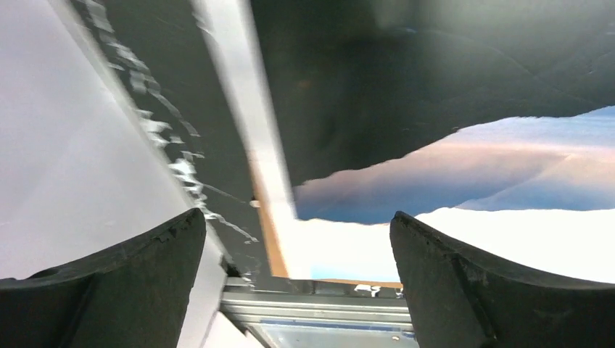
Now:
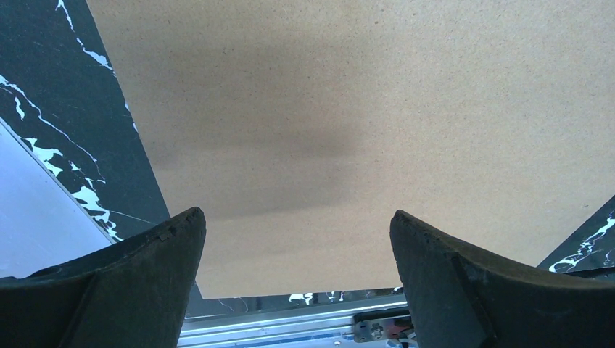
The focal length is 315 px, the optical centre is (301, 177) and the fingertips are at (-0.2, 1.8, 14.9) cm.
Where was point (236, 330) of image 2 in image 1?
[296, 308]
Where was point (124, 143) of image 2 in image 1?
[224, 122]
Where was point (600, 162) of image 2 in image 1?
out of view
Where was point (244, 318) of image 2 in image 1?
[306, 298]
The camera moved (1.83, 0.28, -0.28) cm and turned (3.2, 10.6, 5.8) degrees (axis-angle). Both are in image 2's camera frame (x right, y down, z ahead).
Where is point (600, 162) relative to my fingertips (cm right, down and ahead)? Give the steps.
Same point in image 1: out of view, so can't triangulate
Depth by eye ≈ 19.9 cm
Right of the camera ≈ 19.2 cm
Down from the camera ≈ -0.9 cm
From the fingertips = (right, down, depth) - fingertips = (19.2, -0.9, 19.9) - (-0.2, 1.8, 14.9) = (19.4, -2.7, 5.0) cm
Between the fingers? no
